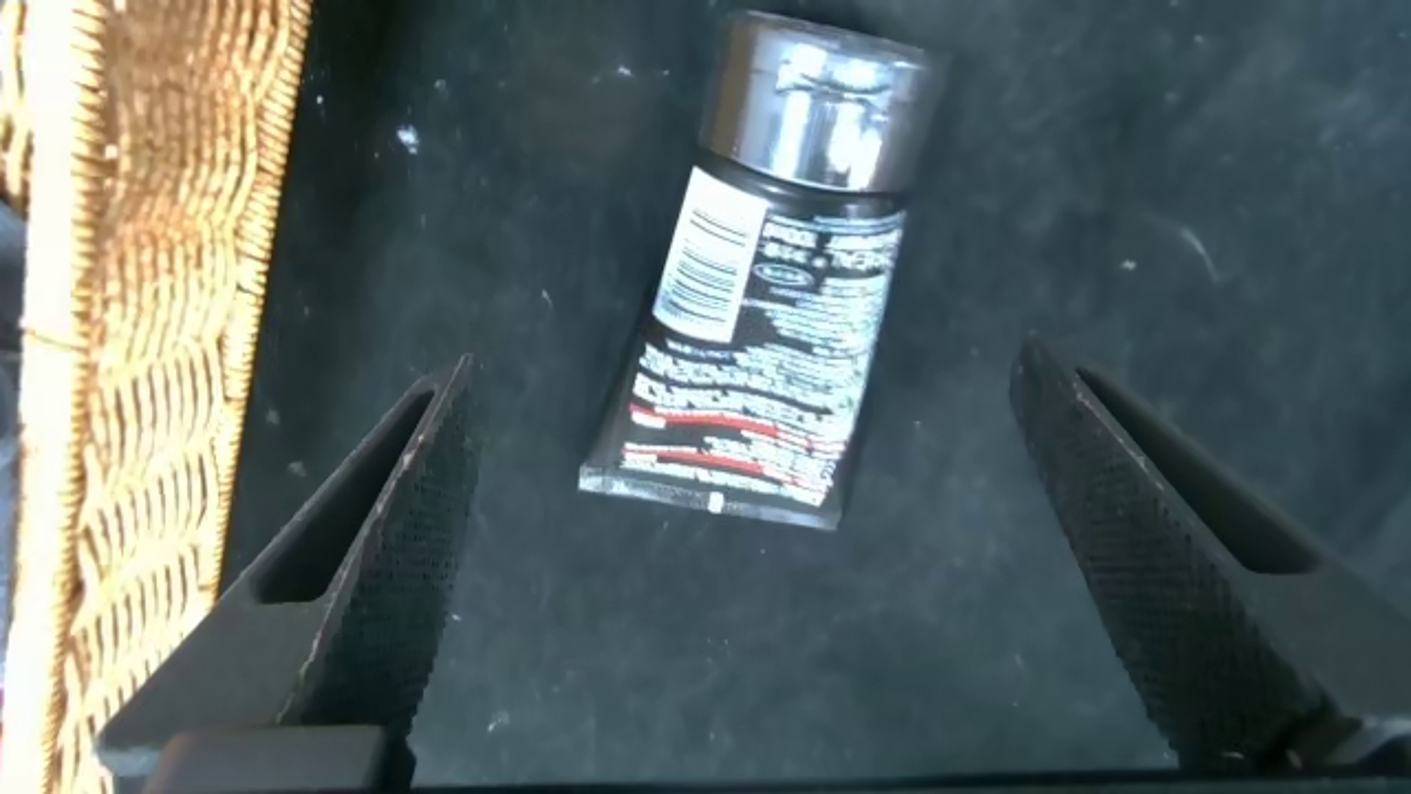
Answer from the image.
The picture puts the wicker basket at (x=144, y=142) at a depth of 5.3 in.
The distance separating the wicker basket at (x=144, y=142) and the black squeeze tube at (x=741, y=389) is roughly 5.2 in.
